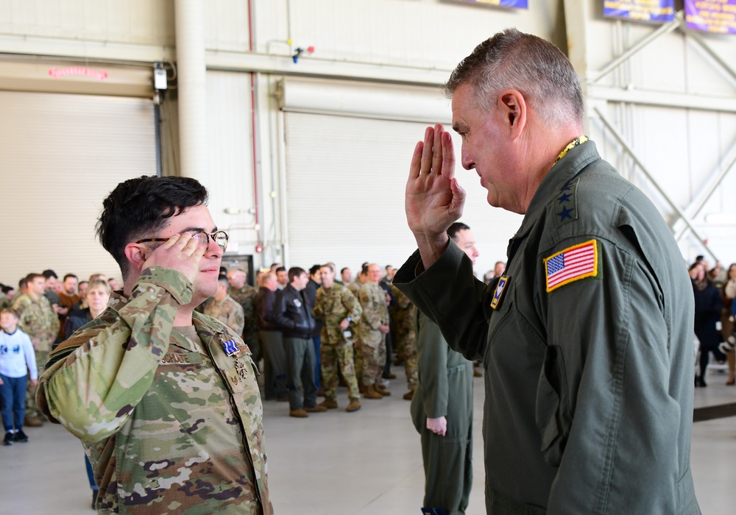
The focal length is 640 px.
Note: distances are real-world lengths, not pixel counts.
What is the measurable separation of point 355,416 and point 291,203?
5423mm

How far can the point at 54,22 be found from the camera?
10.2 m

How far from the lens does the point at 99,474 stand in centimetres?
161

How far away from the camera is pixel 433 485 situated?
3469 millimetres

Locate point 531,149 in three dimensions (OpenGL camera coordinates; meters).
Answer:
(0.33, 0.22, -1.30)

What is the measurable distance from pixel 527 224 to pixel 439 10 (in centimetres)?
1248

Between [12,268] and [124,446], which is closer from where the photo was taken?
[124,446]

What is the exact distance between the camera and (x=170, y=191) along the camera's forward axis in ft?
5.71

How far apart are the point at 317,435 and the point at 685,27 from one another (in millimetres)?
13300

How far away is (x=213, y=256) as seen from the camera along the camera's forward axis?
178cm

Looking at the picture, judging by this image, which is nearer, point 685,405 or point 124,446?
point 685,405

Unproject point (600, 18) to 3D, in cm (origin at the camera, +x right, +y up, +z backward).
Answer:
(510, 526, -1401)

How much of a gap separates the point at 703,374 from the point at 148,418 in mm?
8616

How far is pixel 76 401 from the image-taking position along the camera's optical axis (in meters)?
1.32

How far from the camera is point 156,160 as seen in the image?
11.1 meters

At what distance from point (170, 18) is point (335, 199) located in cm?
426

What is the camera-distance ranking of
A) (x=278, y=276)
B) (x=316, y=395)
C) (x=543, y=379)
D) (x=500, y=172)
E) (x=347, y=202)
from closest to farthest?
(x=543, y=379)
(x=500, y=172)
(x=316, y=395)
(x=278, y=276)
(x=347, y=202)

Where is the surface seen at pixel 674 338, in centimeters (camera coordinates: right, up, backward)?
(53, -14, -111)

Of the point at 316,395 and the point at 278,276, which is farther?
the point at 278,276

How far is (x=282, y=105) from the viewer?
11.5 meters

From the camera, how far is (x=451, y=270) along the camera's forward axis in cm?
165

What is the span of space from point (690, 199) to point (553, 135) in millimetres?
15495

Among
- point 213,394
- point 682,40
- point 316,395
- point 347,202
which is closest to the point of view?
point 213,394
